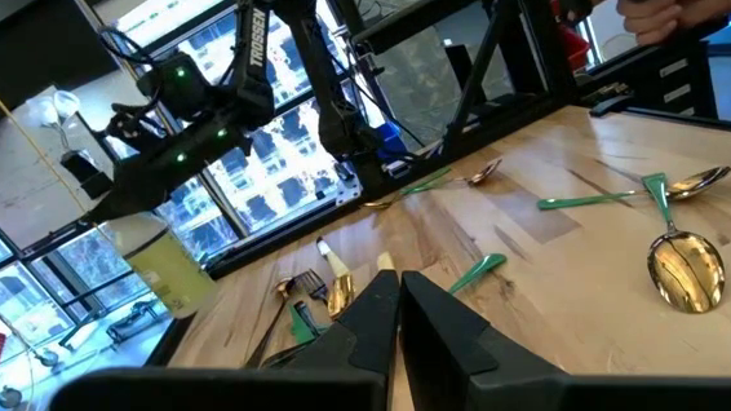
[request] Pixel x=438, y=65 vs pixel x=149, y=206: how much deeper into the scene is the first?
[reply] 196.4 centimetres
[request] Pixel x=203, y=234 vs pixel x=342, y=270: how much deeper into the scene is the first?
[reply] 315.7 centimetres
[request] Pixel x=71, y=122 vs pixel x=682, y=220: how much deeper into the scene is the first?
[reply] 291.0 centimetres
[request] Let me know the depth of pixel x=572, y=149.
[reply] 61.9 centimetres
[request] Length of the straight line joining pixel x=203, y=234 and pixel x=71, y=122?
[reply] 135.0 centimetres
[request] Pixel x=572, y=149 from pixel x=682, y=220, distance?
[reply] 26.2 centimetres
